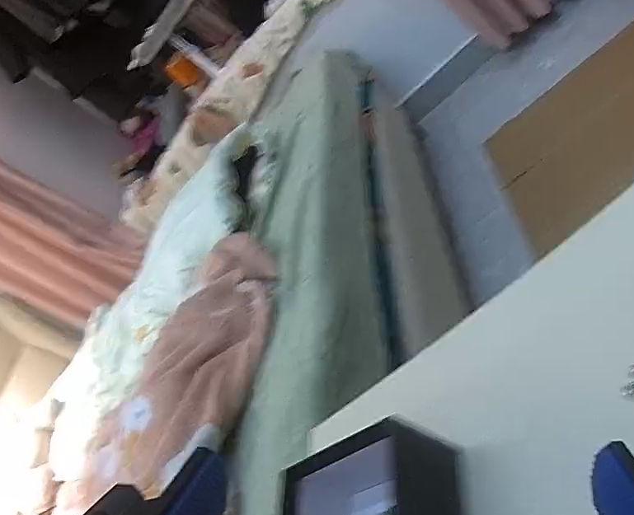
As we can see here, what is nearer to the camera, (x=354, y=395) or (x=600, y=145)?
(x=354, y=395)

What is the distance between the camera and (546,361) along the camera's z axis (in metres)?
0.254

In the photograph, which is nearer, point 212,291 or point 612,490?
point 612,490

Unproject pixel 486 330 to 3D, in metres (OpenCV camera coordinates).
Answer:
(0.107, 0.046, 0.308)

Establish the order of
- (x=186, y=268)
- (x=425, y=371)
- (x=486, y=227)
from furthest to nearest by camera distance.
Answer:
1. (x=486, y=227)
2. (x=186, y=268)
3. (x=425, y=371)

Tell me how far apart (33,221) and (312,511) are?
203.0 cm

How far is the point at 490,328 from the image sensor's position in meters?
0.306

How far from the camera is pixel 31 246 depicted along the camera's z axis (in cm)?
200.0

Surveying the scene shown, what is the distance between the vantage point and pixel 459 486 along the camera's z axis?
0.249 m

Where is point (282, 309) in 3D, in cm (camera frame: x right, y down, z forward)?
(-4.4, 6.4, 63.4)

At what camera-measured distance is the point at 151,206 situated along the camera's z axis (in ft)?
6.612

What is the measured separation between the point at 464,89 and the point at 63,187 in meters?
1.718

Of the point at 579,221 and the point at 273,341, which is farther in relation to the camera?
the point at 579,221

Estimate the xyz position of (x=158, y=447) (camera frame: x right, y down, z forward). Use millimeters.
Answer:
(-184, 205, 522)

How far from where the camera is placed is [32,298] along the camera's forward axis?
2229 mm

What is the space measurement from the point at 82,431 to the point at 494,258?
116.4 centimetres

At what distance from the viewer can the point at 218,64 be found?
1.810m

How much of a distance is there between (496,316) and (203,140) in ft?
5.541

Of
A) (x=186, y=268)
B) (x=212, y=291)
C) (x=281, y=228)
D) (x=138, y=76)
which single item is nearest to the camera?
(x=212, y=291)

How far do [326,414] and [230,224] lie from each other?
49.5cm

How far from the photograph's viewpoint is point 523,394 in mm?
255

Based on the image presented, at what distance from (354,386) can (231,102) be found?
57.06 inches

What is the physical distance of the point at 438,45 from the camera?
5.205 ft
